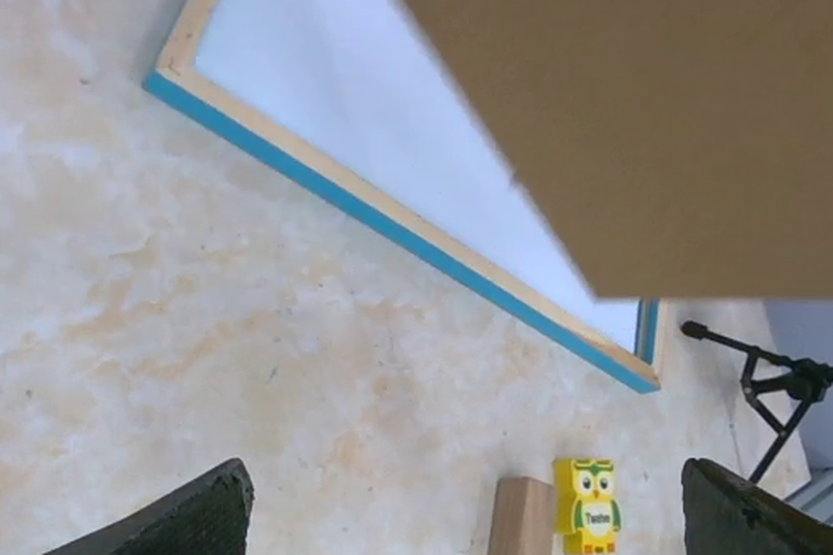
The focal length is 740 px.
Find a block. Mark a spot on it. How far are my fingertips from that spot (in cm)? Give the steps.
Where the fingertips would meet: at (467, 479), depth ~ 14.9 cm
Block: at (522, 535), depth ~ 47.6 cm
Forward = object depth - fingertip depth = 47.6 - 14.9 = 32.7 cm
Right of the fingertips ~ 3.6 cm
Down from the fingertips ~ 7.9 cm
Distance = sqrt(forward**2 + right**2 + down**2) = sqrt(32.7**2 + 3.6**2 + 7.9**2) = 33.8 cm
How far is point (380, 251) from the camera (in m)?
0.477
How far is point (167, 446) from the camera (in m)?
0.367
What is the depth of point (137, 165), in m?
0.383
